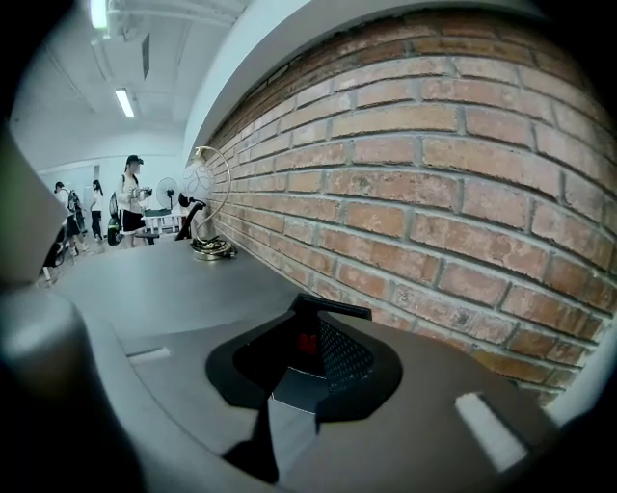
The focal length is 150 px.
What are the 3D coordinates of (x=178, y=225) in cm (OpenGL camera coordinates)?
(-161.2, 19.8, -143.3)

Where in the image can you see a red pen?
(308, 343)

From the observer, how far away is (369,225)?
0.242 m

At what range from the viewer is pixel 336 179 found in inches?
10.69

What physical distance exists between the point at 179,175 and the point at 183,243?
37.0cm

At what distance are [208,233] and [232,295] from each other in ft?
3.705

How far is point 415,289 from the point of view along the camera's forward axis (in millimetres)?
199

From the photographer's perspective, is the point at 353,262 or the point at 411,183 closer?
the point at 411,183

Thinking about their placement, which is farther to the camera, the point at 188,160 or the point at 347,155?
the point at 188,160

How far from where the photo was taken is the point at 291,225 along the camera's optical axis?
0.380 m

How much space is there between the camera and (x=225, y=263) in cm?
46.5

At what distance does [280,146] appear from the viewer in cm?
37.1

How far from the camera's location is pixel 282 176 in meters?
0.377

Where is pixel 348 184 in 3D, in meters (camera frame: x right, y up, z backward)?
(0.074, 0.108, -0.257)

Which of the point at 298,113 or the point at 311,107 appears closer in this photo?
the point at 311,107

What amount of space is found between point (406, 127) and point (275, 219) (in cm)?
38.2

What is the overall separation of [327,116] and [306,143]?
8.1 cm

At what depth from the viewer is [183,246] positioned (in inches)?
22.20
